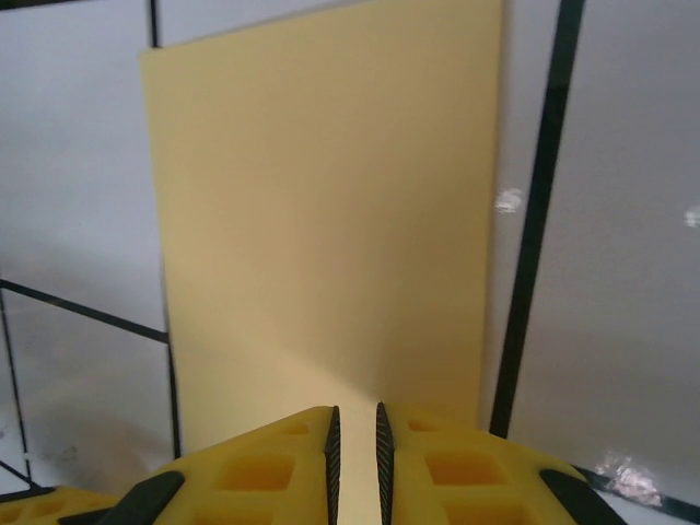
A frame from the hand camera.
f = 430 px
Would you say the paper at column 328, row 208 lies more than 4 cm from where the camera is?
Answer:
yes
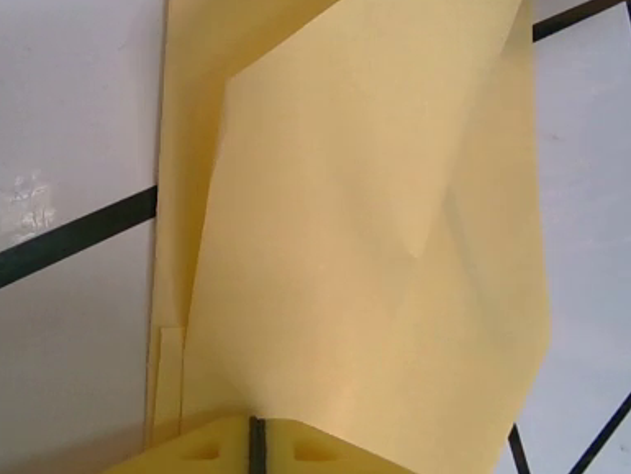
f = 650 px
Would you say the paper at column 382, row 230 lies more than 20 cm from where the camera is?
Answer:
no
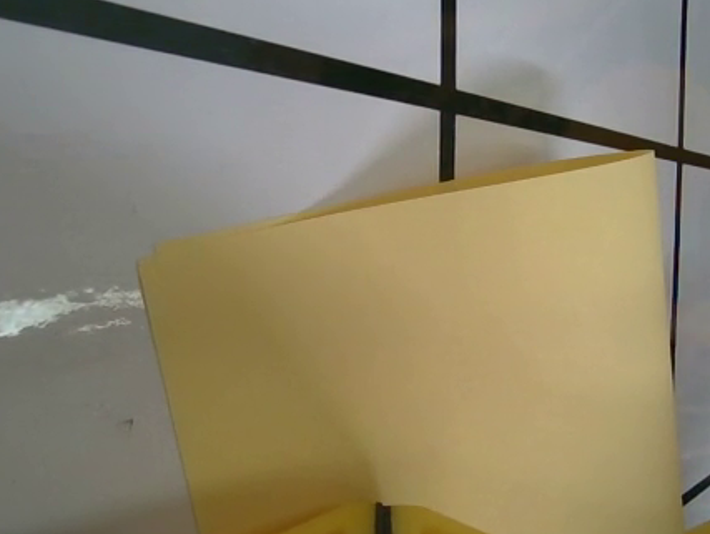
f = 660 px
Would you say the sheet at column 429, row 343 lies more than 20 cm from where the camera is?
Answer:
no
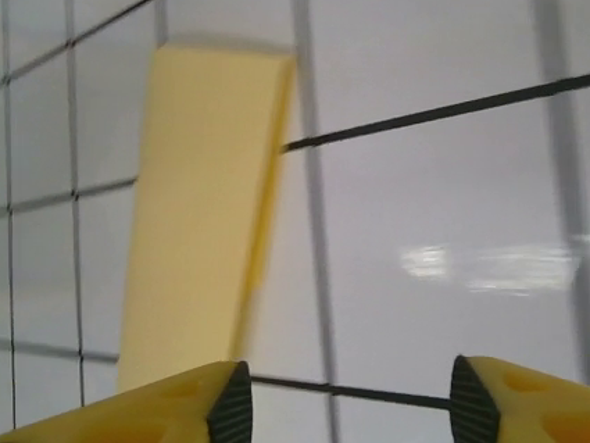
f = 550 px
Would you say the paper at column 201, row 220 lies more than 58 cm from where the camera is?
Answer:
no
